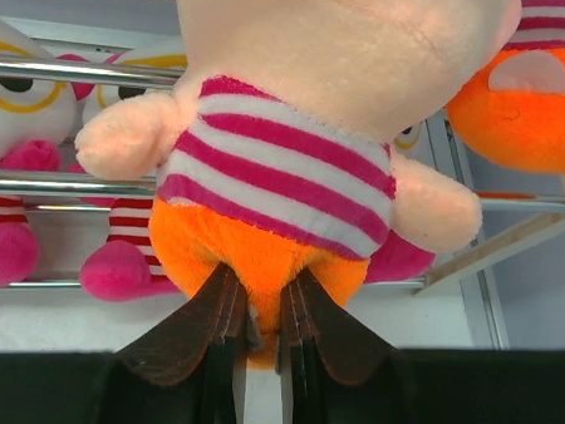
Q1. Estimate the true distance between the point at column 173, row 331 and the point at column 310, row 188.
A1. ~5.0 centimeters

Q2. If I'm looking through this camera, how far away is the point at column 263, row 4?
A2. ~11.5 centimeters

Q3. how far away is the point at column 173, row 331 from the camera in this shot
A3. ~8.8 centimeters

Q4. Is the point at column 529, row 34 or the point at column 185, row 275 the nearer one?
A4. the point at column 185, row 275

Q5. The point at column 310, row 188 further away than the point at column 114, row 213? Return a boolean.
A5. false

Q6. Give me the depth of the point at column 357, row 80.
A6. ~11.8 centimeters

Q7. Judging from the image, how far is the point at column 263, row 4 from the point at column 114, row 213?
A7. ~23.5 centimeters

